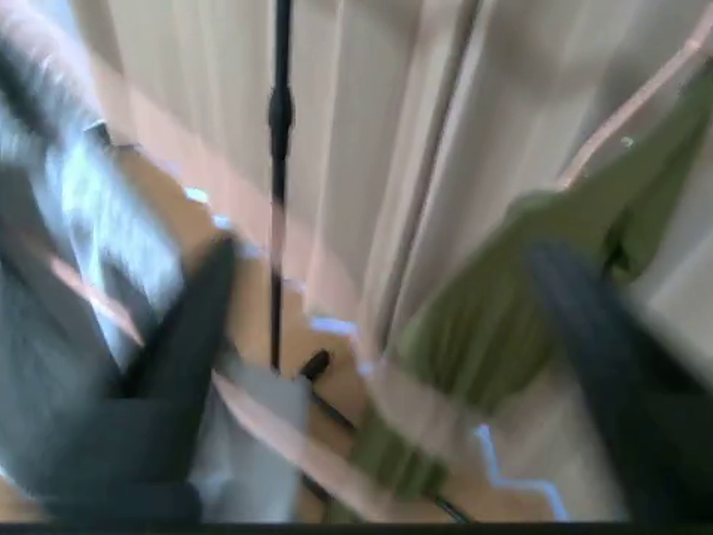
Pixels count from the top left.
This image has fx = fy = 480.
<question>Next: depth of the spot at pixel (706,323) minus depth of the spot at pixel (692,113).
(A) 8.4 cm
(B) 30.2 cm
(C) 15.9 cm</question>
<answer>C</answer>
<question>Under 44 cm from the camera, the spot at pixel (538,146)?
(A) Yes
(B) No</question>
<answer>B</answer>
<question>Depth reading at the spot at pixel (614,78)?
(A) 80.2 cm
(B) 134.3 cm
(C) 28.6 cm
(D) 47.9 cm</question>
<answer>D</answer>
